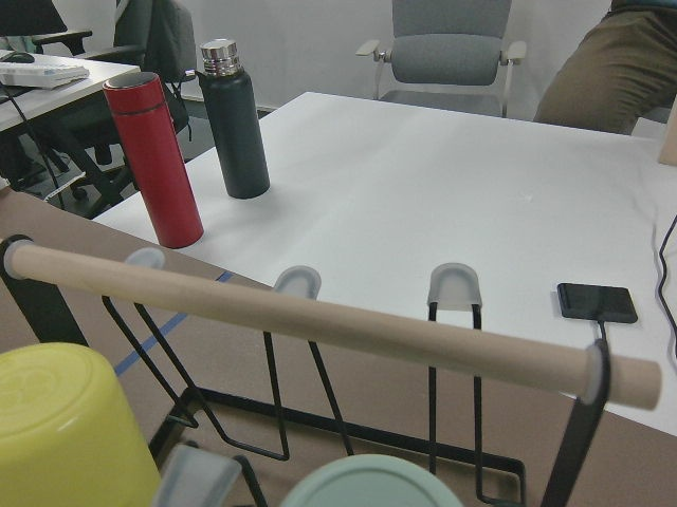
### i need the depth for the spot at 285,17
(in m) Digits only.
2.420

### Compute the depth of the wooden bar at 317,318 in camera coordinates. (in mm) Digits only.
163

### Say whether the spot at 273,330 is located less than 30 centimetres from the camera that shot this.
yep

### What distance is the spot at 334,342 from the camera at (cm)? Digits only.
16.3

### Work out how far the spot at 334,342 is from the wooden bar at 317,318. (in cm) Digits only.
1.0

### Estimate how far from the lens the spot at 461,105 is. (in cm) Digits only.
183.1

